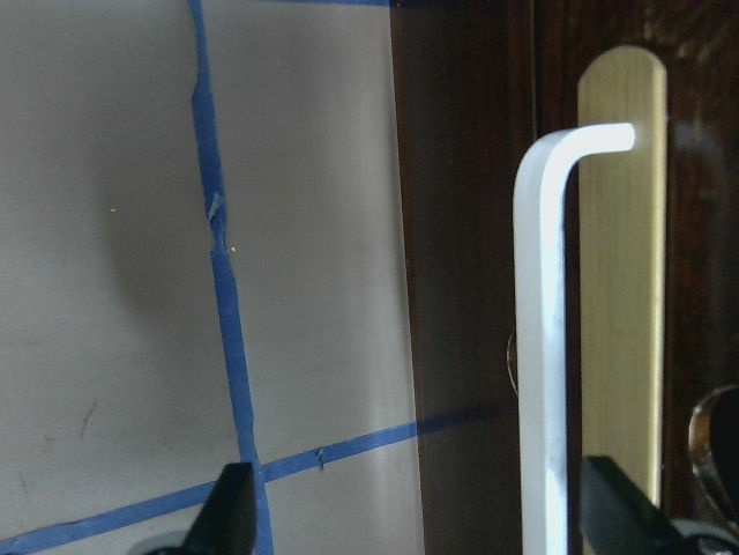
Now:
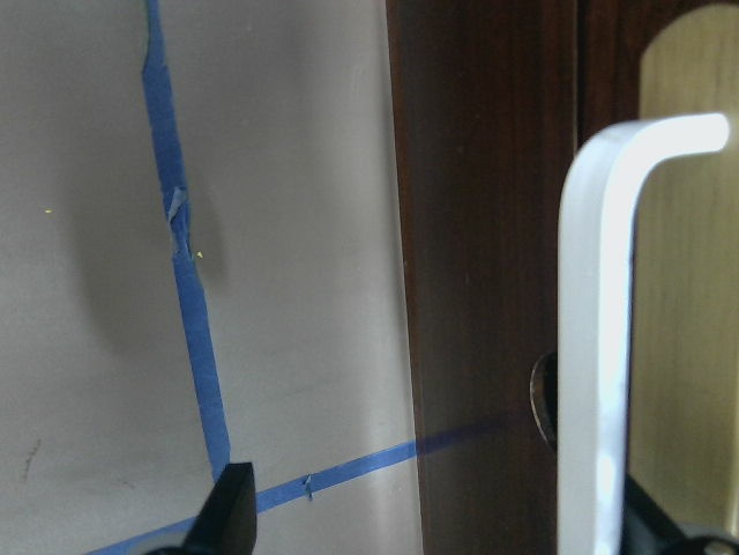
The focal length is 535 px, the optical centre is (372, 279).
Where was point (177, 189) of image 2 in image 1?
[216, 193]
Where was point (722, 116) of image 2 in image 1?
[629, 124]
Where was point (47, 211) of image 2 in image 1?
[112, 209]
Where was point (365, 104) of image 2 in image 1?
[373, 126]
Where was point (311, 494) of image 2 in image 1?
[322, 465]
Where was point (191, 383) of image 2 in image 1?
[222, 359]
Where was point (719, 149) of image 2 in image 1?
[629, 149]
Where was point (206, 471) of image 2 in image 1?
[232, 438]
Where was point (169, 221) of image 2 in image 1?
[209, 220]
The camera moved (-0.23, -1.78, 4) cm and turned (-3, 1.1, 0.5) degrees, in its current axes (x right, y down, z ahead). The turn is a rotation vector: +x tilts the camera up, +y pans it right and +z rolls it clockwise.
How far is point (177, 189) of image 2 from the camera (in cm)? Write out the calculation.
Match in image 1: (216, 193)
Lens distortion: small
Without the rotation = (216, 193) rotated by (3, -1.1, -0.5) degrees = (202, 165)
Disparity in x = 202 - 177 = 25 px
Pixels from centre = 202 - 372 = -170 px
Depth = (focal length * move right - pixels from centre * move ahead) / disparity = (535 * (-0.23) - (-170) * 4) / 25 = (-123.05 - (-680)) / 25 = 556.95 / 25 = 22.3 cm
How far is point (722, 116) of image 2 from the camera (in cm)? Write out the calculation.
Match in image 1: (629, 124)
Lens distortion: small
Without the rotation = (629, 124) rotated by (3, -1.1, -0.5) degrees = (619, 92)
Disparity in x = 619 - 722 = -103 px
Pixels from centre = 619 - 372 = 247 px
Depth = (focal length * move right - pixels from centre * move ahead) / disparity = (535 * (-0.23) - 247 * 4) / (-103) = (-123.05 - 988) / (-103) = -1111.05 / (-103) = 10.8 cm
